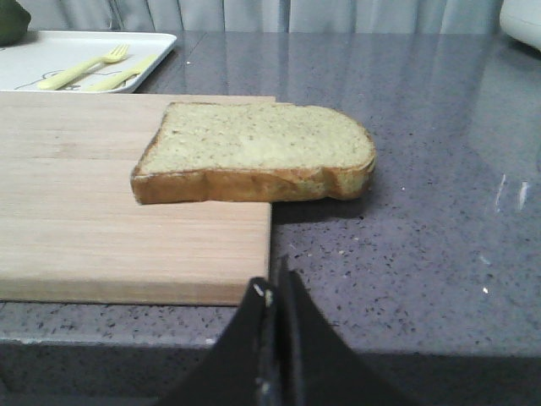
From the viewpoint of this photo, the plain bread at (254, 151) is 251 millimetres away.
When pixel (478, 203) and the wooden cutting board at (102, 212) are compared by camera distance, the farther is pixel (478, 203).
The nearer to the camera, of pixel (373, 350) and pixel (161, 215), is pixel (373, 350).
The camera sees pixel (241, 255) at a depth of 198 millimetres.
The range from the camera to pixel (24, 165) is 269 millimetres.
